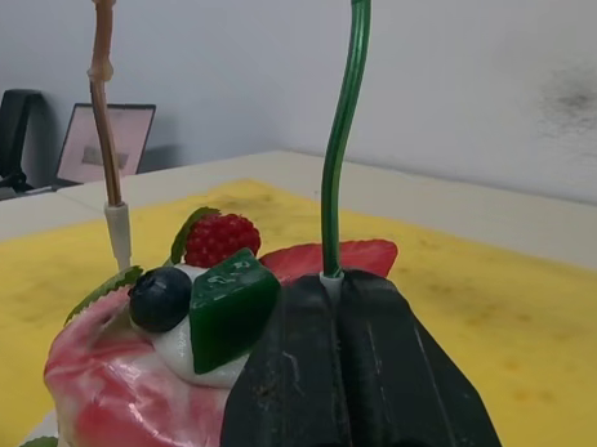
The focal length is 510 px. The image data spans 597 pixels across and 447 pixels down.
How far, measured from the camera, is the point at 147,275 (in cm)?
12.9

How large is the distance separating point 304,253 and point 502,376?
135mm

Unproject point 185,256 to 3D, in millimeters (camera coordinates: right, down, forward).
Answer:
(-33, 10, 148)

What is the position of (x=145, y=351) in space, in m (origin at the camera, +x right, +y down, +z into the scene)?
(-0.039, 0.032, 0.126)

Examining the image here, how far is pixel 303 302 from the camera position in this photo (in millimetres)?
79

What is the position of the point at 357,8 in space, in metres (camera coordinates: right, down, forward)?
(0.011, -0.040, 0.094)

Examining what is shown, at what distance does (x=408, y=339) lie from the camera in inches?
2.84

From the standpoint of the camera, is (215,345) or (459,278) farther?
(459,278)

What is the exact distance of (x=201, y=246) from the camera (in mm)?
142

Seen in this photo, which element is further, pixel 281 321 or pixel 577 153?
pixel 577 153

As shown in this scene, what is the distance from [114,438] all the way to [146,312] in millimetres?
29

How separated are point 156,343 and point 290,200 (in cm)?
39.6

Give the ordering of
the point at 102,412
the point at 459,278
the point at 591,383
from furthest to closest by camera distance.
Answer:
the point at 459,278, the point at 591,383, the point at 102,412

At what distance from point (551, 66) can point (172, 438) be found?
0.607 m

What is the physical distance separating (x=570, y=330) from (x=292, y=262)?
0.654ft

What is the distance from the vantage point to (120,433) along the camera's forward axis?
0.365 ft

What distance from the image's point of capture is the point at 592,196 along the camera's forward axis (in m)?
0.560

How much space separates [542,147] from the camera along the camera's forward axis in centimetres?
59.3

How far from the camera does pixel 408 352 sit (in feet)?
0.228

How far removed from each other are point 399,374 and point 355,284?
2.5 centimetres

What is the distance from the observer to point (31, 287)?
0.308 metres

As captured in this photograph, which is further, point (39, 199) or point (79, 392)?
point (39, 199)

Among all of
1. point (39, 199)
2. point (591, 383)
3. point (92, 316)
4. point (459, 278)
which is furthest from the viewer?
point (39, 199)
